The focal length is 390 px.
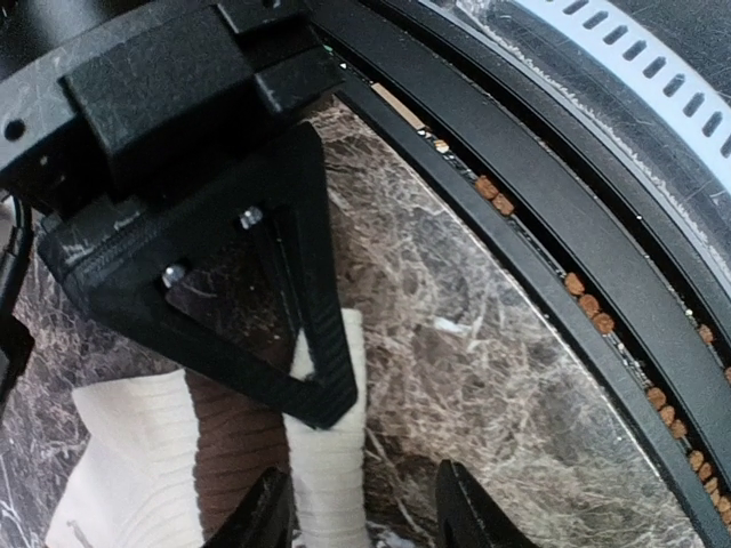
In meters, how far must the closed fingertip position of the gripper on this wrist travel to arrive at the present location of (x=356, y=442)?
0.023

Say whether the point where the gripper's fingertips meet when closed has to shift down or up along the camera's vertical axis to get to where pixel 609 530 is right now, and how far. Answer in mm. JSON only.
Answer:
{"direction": "down", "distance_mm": 33}

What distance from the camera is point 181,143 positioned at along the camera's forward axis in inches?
2.40

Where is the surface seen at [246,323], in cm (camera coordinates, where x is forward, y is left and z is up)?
(13.9, 4.0, -1.8)

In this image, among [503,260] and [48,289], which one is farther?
[48,289]

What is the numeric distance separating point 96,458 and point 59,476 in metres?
0.047

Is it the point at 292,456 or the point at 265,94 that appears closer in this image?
the point at 265,94

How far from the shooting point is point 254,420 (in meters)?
0.127

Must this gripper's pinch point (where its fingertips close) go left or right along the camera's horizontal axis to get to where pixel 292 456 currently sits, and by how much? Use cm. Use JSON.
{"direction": "left", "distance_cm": 2.2}

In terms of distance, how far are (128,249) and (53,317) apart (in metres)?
0.165

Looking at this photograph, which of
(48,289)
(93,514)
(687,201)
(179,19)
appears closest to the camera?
(179,19)

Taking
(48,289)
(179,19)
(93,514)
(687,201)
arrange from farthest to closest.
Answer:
(48,289), (93,514), (687,201), (179,19)

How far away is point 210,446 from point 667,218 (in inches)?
7.30

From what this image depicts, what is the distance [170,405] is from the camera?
0.454 ft

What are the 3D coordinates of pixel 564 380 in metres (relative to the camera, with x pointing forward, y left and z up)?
(0.109, -0.066, -0.033)

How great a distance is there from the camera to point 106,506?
14.0cm

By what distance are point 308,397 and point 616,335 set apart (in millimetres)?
100

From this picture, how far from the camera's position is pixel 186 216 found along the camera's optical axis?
7.1 centimetres

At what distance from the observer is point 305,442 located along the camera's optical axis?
0.367 feet

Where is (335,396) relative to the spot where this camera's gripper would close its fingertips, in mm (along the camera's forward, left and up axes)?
(15, 8, 20)

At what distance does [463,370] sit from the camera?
11.8 cm

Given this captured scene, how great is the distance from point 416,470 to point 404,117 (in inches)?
4.98

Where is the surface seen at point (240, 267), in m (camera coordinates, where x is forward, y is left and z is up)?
(0.143, 0.043, 0.003)

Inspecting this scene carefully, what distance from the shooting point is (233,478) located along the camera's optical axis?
12.7cm

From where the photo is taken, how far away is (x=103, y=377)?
15.4cm

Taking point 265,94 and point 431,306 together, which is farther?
point 431,306

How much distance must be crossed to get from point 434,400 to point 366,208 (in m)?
0.068
